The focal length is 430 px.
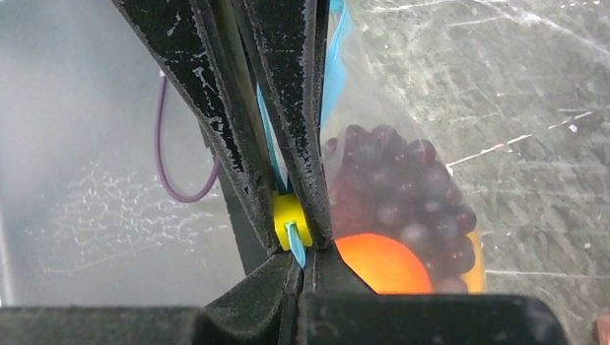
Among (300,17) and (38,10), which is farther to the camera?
(38,10)

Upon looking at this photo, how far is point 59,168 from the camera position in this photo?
62.0 cm

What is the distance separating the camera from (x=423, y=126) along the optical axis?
0.447 meters

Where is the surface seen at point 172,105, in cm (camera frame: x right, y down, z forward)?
(-16.9, -8.5, 56.1)

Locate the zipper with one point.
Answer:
(334,54)

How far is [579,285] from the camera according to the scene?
0.376m

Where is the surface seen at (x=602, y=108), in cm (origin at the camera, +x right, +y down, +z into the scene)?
(28.4, -6.1, 39.0)

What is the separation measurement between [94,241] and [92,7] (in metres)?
0.337

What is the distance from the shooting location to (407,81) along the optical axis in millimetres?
460

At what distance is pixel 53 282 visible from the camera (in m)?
0.597

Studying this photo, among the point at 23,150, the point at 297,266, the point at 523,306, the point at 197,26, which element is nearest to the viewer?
the point at 523,306

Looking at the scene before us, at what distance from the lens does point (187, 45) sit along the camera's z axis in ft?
0.268

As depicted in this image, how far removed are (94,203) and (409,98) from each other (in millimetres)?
434

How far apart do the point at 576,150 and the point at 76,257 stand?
0.614 m

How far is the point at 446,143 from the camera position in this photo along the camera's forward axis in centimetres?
43.6

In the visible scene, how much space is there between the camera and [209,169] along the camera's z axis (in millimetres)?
529

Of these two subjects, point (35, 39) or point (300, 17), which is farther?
point (35, 39)

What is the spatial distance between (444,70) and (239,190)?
39.7 cm
